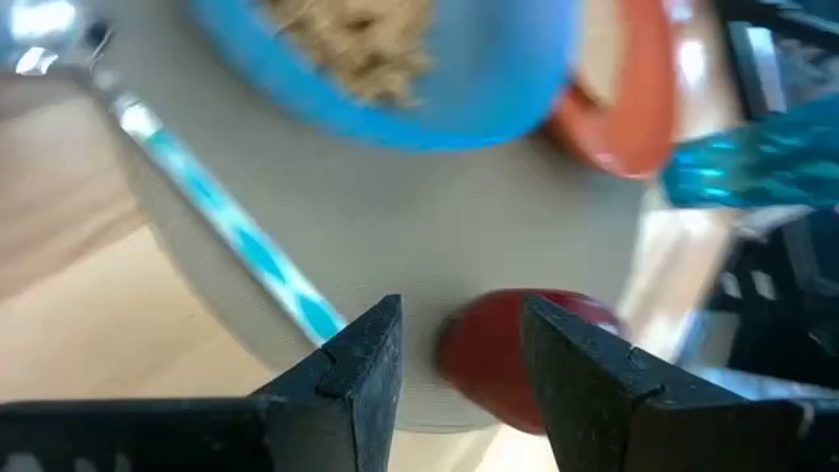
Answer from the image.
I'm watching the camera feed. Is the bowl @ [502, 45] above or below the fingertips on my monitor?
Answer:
Above.
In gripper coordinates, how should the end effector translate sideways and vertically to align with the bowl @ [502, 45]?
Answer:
29 millimeters to the right, then 75 millimeters up.
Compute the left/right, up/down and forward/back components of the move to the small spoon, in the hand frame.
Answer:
125 millimeters to the left, then 70 millimeters up, then 48 millimeters forward.
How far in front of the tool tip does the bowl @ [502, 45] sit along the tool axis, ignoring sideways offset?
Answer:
Roughly 138 millimeters.
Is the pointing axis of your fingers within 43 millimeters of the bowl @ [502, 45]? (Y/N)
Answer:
N.
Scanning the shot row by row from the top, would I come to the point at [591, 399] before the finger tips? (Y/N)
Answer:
N.
